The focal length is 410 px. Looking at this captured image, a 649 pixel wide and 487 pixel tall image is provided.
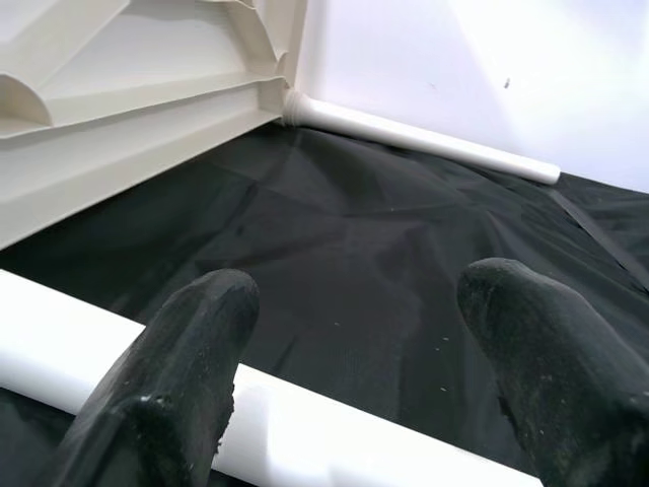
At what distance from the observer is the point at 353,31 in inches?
22.58

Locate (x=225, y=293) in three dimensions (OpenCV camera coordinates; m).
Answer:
(-0.020, 0.011, 0.082)

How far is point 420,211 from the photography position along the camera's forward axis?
1.121 feet

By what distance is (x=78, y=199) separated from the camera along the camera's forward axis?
0.823 feet

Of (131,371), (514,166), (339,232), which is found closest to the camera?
(131,371)

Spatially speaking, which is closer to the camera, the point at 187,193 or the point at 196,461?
the point at 196,461

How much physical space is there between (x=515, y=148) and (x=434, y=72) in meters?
0.165

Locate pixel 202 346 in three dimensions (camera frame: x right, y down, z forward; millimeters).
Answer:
(-20, 18, 68)

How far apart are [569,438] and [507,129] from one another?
0.613 metres

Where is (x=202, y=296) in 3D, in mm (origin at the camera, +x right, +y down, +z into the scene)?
(-23, 11, 78)

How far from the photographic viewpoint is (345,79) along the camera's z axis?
0.600 meters

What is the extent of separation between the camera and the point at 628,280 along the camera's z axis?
13.19 inches

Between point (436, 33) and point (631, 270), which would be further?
point (436, 33)

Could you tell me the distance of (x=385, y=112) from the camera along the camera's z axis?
0.612 meters

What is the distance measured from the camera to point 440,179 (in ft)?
1.512

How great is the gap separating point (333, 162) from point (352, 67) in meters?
0.234

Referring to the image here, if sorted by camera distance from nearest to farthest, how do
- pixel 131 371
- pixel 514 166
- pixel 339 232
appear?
pixel 131 371 < pixel 339 232 < pixel 514 166

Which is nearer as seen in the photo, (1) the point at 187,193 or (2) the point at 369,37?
(1) the point at 187,193

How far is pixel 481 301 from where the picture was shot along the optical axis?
93mm

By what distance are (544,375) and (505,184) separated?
48.8cm

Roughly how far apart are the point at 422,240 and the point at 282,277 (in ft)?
0.402

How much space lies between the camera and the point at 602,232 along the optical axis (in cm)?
41.1

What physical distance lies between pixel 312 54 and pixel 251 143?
22.5cm
